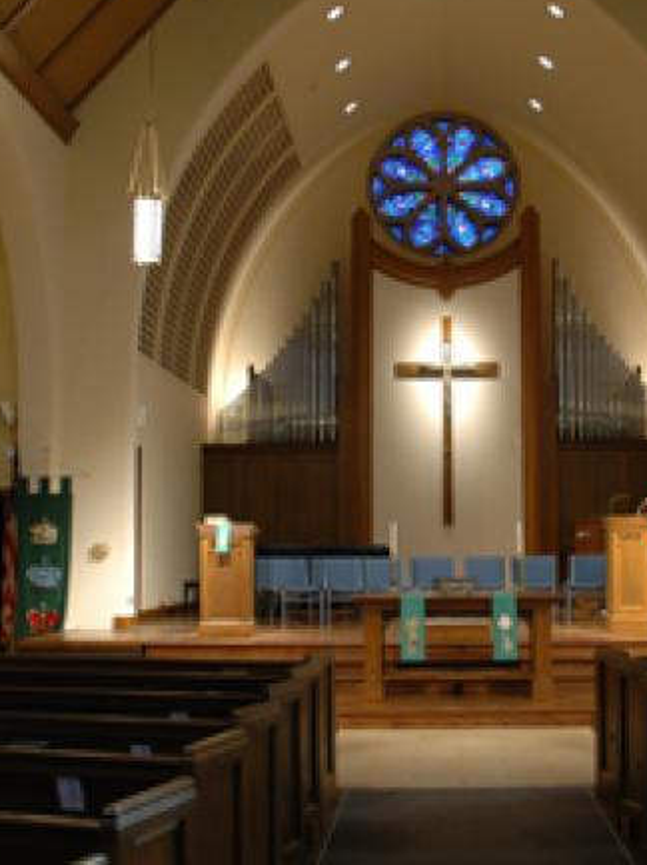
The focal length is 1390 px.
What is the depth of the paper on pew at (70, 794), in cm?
379.9
